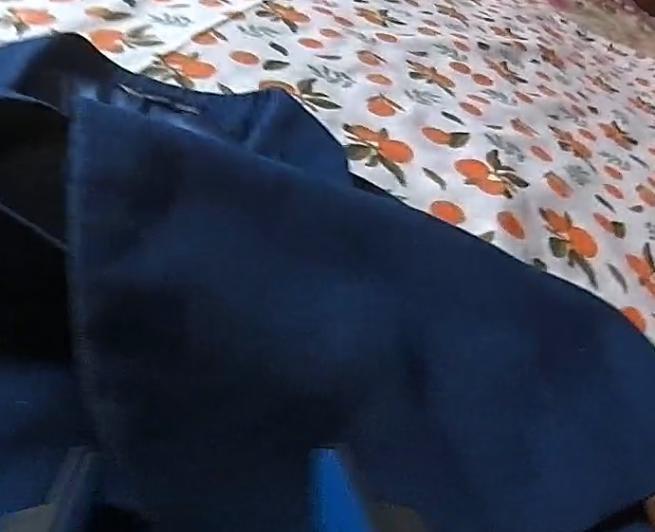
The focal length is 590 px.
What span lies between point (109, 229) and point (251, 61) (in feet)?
1.006

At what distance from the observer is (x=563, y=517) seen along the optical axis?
0.475 ft

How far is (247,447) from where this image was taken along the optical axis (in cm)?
12.7

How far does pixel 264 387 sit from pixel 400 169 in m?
0.241

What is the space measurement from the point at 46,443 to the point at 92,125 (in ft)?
0.282

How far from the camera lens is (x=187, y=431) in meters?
0.122

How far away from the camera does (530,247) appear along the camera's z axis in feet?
1.104

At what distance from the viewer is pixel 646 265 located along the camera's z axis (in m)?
0.382

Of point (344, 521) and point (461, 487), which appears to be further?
point (461, 487)

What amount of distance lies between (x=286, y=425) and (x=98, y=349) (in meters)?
0.047

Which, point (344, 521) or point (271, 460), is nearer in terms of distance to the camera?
point (344, 521)

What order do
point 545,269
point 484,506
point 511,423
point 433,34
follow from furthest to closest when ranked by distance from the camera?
1. point 433,34
2. point 545,269
3. point 511,423
4. point 484,506

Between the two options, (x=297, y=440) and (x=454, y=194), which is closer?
(x=297, y=440)

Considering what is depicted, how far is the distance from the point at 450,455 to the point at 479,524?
0.021m

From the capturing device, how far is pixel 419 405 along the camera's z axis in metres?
0.155

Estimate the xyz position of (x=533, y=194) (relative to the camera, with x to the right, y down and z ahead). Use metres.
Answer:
(0.142, -0.050, 0.382)

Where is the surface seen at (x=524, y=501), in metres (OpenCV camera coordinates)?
(0.057, 0.063, 0.147)

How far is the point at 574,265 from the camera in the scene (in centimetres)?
34.6

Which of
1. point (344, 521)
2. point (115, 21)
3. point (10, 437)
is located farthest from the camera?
point (115, 21)

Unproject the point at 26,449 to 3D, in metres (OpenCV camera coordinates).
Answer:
(-0.068, 0.042, 0.116)

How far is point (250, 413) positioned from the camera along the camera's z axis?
13.1 cm

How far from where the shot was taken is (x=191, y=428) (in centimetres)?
12.3

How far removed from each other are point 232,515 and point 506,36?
0.716m
